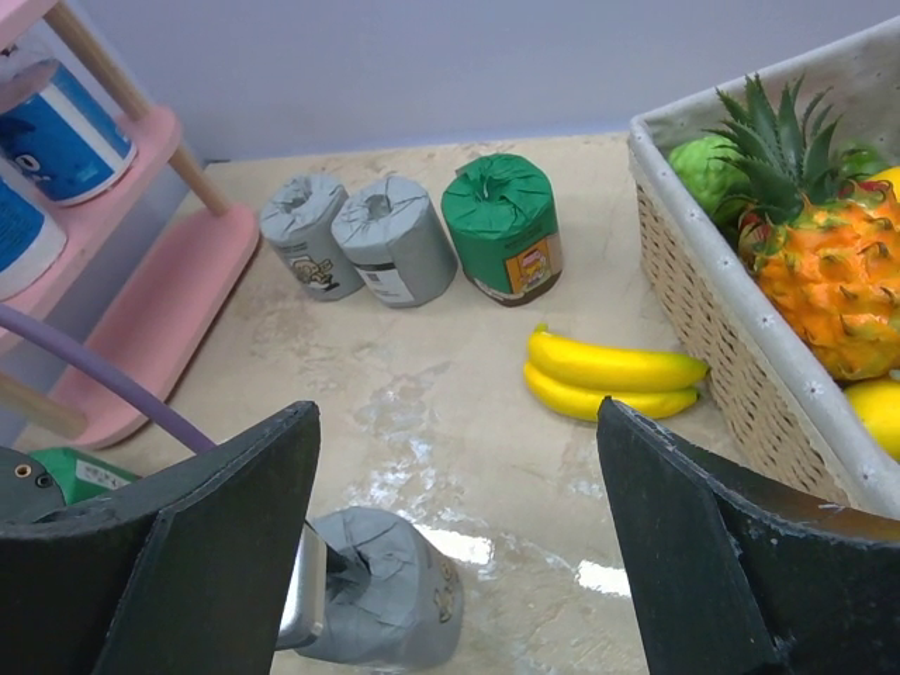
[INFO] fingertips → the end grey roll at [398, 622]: 25 cm
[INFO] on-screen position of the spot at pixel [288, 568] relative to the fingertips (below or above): below
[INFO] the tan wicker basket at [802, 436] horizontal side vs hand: right
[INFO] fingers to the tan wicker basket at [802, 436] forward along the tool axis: 9 cm
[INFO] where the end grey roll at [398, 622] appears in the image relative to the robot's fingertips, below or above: below
